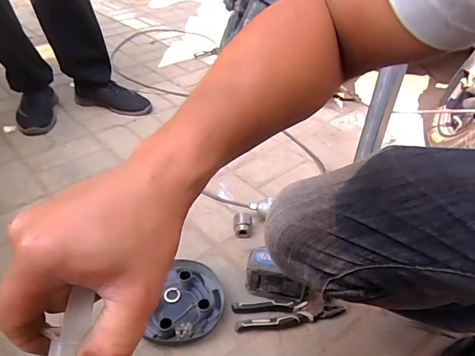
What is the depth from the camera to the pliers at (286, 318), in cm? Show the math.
Edge pixels: (235, 323), (346, 309)
True size across the view ≈ 19.7 cm
Size in the image = sqrt((346 - 235)^2 + (323 - 309)^2) = 112 px
Focal length ≈ 370 px
Depth = focal length * true size / size in the image = 370 * 19.7 / 112 = 65.1 cm
